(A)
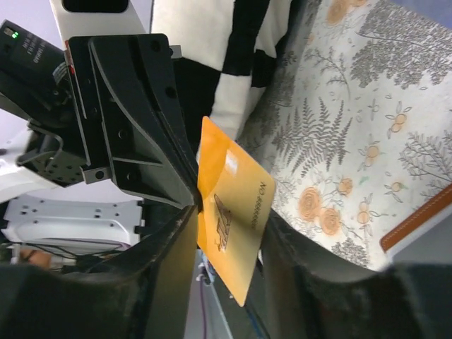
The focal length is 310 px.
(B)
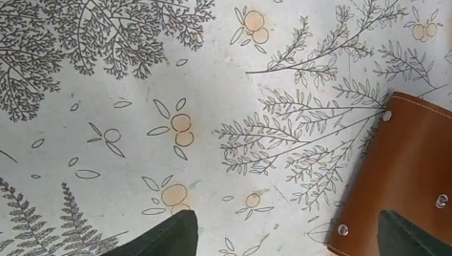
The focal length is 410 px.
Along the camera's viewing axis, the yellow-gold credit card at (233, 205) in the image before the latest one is 0.135 metres out.
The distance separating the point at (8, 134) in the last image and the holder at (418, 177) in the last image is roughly 0.208 metres.
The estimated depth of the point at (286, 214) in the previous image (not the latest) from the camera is 0.388 metres.
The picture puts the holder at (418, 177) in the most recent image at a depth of 0.227 metres.
